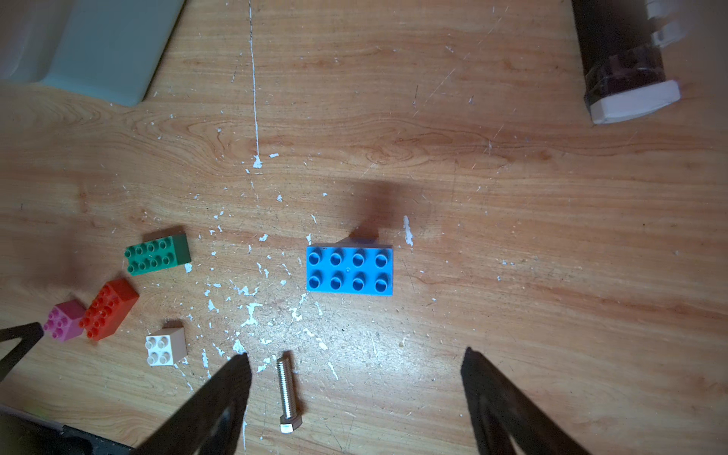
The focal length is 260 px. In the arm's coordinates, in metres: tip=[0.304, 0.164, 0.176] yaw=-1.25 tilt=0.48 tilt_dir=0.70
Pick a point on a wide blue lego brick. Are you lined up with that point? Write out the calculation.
Wide blue lego brick: pixel (355, 269)
Where the gripper would land: (381, 297)
Offset right in the picture ~ -0.020 m
Offset up in the picture ~ 0.017 m
Picture right, in the arm's axes = (cos(yaw), sin(yaw)) = (cos(-1.25), sin(-1.25)) = (0.315, -0.949)
Picture up, in the arm's axes = (-sin(yaw), cos(yaw)) = (0.949, 0.315)
Move = offset right * picture right + offset up * picture up = -0.020 * (0.315, -0.949) + 0.017 * (0.949, 0.315) = (0.010, 0.024) m
New position = tip + move = (0.304, 0.164) + (0.010, 0.024) = (0.314, 0.188) m
Distance to move = sqrt(0.010**2 + 0.024**2) = 0.026 m
Lined up (within 0.02 m)? 0.026 >= 0.02, so no
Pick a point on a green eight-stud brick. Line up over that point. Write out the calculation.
Green eight-stud brick: pixel (163, 253)
Where the gripper would land: (381, 297)
Offset right in the picture ~ -0.246 m
Offset up in the picture ~ 0.013 m
Picture right, in the arm's axes = (cos(yaw), sin(yaw)) = (cos(-1.25), sin(-1.25)) = (0.315, -0.949)
Picture up, in the arm's axes = (-sin(yaw), cos(yaw)) = (0.949, 0.315)
Move = offset right * picture right + offset up * picture up = -0.246 * (0.315, -0.949) + 0.013 * (0.949, 0.315) = (-0.065, 0.238) m
New position = tip + move = (0.304, 0.164) + (-0.065, 0.238) = (0.239, 0.402) m
Distance to move = sqrt((-0.065)**2 + 0.238**2) = 0.247 m
Lined up before the move (within 0.02 m)? 0.247 >= 0.02, so no
